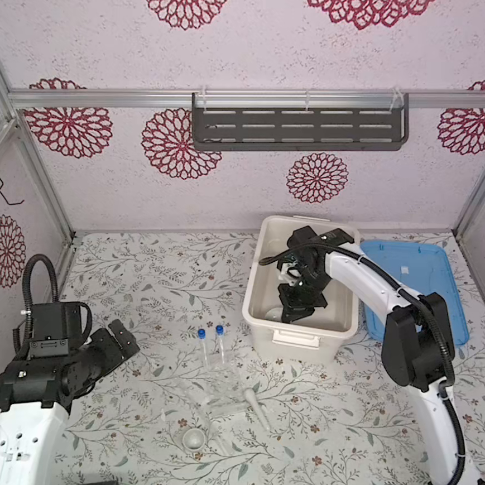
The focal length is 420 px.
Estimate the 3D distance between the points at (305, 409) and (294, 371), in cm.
9.1
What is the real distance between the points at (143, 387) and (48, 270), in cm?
39.3
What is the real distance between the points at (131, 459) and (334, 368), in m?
0.479
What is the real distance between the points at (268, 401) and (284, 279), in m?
0.272
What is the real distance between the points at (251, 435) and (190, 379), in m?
0.188
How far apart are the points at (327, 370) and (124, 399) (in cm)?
46.2
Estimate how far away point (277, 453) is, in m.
0.842
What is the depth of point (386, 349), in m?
0.641
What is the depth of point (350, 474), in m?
0.819
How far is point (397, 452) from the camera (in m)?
0.845
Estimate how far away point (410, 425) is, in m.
0.881
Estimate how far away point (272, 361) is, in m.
0.973
